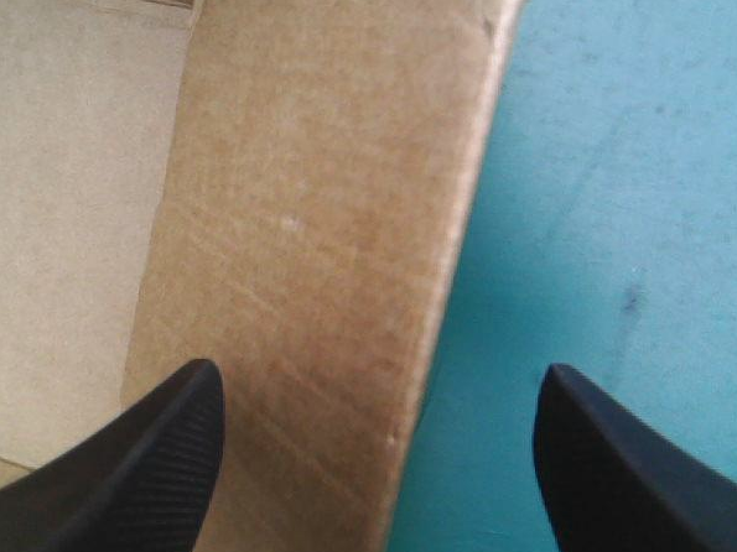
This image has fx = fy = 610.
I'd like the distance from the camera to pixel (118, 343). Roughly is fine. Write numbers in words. Nine inches.
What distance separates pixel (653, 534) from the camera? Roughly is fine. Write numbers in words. Three inches.
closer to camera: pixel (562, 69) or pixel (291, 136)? Pixel (291, 136).
